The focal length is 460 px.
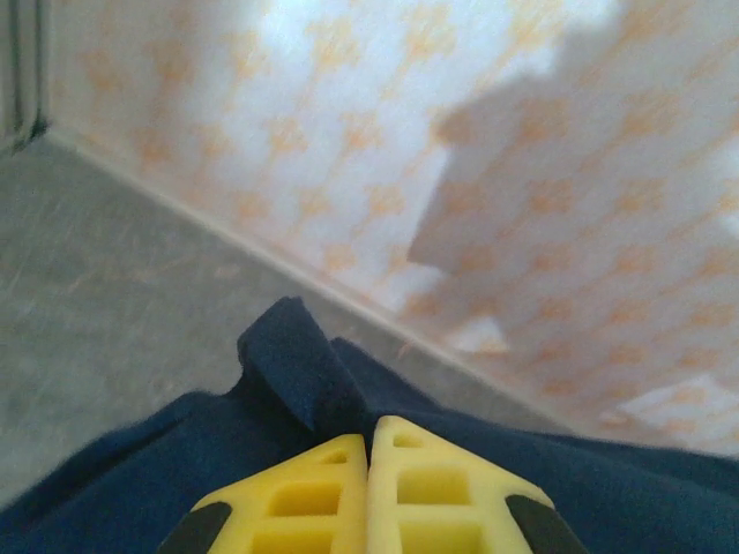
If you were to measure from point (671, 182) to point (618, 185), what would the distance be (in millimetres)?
50

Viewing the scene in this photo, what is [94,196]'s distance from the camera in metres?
0.541

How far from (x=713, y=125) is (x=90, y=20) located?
24.88 inches

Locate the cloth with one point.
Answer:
(290, 369)

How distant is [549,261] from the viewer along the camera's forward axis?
0.571 m

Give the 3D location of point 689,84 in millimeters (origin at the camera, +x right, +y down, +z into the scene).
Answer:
(290, -172, 400)

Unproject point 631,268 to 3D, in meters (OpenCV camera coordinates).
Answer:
(0.327, -0.012, 0.551)

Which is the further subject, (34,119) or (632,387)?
(632,387)

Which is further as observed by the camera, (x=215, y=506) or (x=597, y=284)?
(x=597, y=284)

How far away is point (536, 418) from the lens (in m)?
0.741

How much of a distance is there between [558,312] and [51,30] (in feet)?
2.310

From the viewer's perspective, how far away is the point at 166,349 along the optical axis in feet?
1.610

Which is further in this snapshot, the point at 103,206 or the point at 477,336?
the point at 477,336

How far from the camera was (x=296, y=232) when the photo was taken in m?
0.627

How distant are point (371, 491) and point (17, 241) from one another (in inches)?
21.57

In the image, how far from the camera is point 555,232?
539 mm

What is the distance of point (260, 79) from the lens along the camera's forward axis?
1.584 ft

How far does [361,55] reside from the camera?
44.4cm
